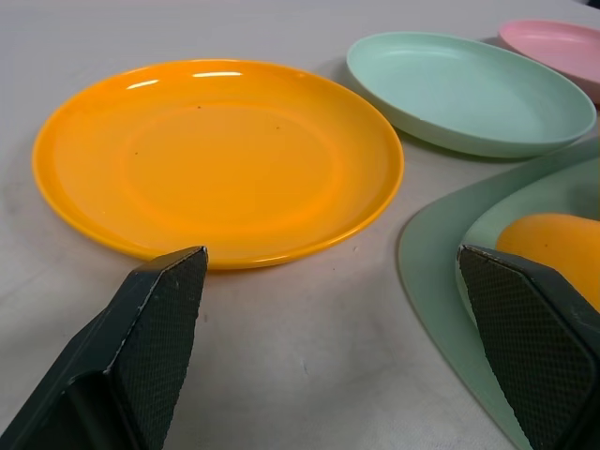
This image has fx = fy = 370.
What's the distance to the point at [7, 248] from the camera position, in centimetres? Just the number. 15.4
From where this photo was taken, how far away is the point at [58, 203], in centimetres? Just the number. 16.4
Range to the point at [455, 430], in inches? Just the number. 4.8
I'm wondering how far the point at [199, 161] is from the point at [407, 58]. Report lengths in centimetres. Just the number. 24.0
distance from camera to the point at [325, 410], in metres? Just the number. 0.124
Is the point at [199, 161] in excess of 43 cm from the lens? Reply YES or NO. NO
